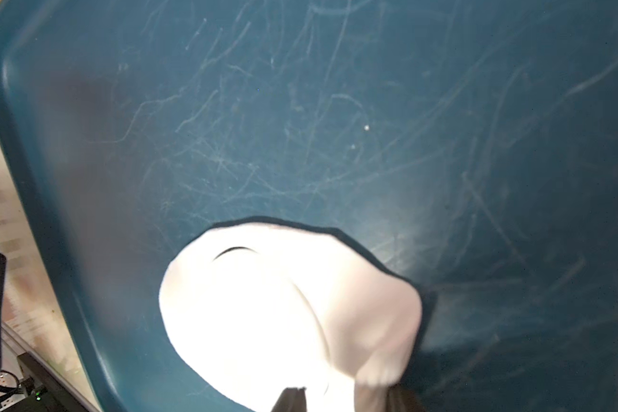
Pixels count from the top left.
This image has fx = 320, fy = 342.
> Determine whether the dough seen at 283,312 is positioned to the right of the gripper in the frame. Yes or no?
no
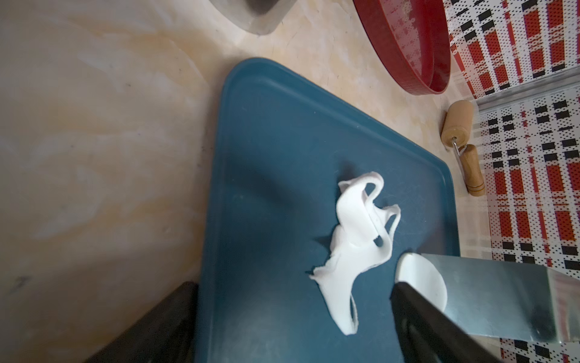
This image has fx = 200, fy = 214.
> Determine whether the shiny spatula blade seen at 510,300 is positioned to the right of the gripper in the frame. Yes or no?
yes
